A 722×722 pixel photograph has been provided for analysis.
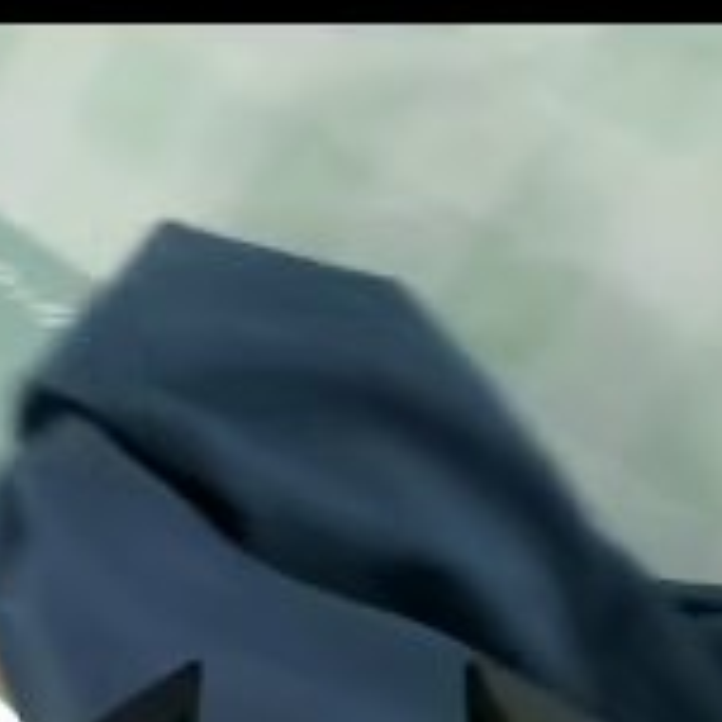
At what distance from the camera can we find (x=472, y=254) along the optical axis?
333 mm

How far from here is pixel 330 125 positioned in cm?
35.5

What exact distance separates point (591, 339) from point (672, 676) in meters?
0.097

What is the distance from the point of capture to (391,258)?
0.344 metres

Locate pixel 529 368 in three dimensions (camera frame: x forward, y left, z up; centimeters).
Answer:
(32.3, -4.9, -0.2)

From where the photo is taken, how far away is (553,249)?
1.059 ft

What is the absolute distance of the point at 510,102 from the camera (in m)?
0.331

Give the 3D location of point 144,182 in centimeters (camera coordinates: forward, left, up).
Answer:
(38.4, 7.5, 6.1)

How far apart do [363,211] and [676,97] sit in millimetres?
97

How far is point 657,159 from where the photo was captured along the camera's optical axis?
0.312 m

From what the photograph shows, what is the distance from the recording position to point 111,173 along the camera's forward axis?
390 mm

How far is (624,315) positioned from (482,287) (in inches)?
1.70

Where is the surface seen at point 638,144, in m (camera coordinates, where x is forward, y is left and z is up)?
(0.314, -0.077, 0.059)

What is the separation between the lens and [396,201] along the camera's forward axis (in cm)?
34.4

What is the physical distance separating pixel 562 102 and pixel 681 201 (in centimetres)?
4.5

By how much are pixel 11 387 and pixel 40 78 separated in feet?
0.369

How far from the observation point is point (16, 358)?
0.405 metres

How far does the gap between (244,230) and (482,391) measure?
10.1cm
